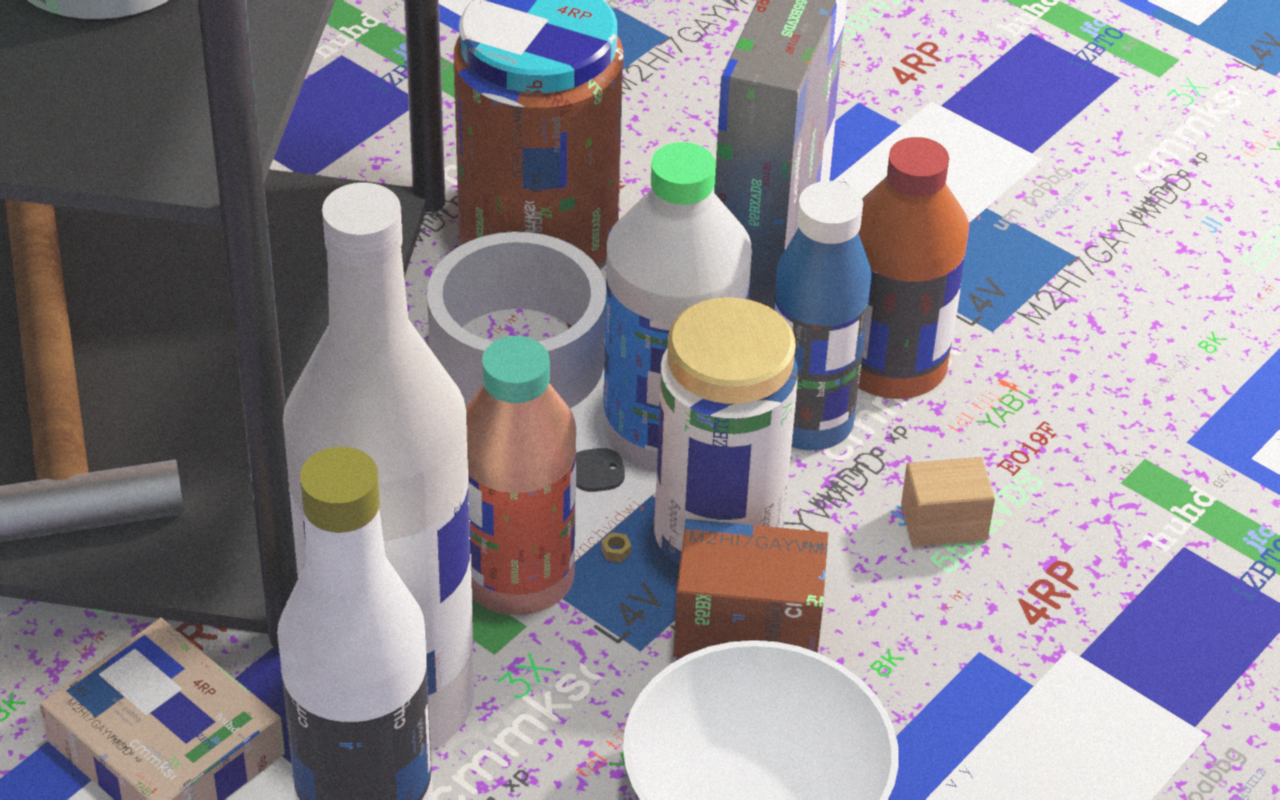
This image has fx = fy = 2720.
how far between the jar at (539,120) and the bottle at (825,312)
(a) 0.09 m
(b) 0.18 m
(b)
How far is it from the point at (571,314) over to the point at (913,358)?
(a) 0.18 m
(b) 0.38 m
(a)
How far off is the jar at (539,120) from whoever took this picture?
(a) 1.38 m
(b) 0.67 m
(a)
the depth at the bottle at (825,312)?
(a) 0.81 m
(b) 2.15 m
(c) 1.32 m
(d) 3.52 m
(c)
The point at (848,116) and the point at (102,739): which of them is farther from the lens?
(a) the point at (102,739)
(b) the point at (848,116)
(b)
Estimate the distance from the camera to the point at (633,88).
(a) 2.45 m
(b) 1.59 m
(c) 3.77 m
(b)
Check: the point at (353,550) nearer than 2.2 m to camera?
(a) No
(b) Yes
(b)
Estimate the distance from the camera to the point at (913,358).
(a) 6.49 m
(b) 1.39 m
(c) 3.01 m
(d) 14.01 m
(b)
